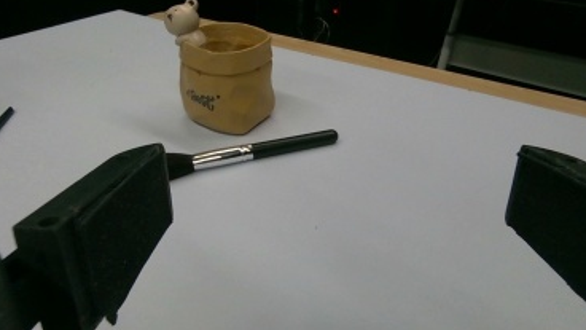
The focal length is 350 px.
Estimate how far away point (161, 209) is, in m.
0.081
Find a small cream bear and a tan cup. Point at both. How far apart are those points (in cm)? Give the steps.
Small cream bear: at (182, 18), depth ≈ 26.5 cm
Tan cup: at (226, 66), depth ≈ 26.4 cm
Gap across the image ≈ 5.1 cm
Depth gap = 26.5 - 26.4 = 0.1 cm
Total distance = √(gap across the image² + depth gap²) = √(5.1² + 0.1²) = 5.1 cm
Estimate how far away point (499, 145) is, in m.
0.298
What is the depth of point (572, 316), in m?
0.174
